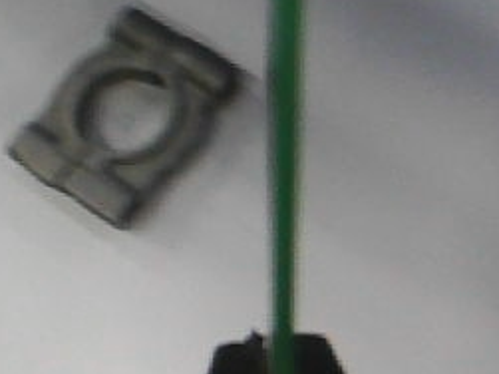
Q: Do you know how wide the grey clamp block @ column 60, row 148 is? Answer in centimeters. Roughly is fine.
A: 5 cm
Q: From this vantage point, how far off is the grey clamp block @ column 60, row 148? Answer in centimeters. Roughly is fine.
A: 25 cm
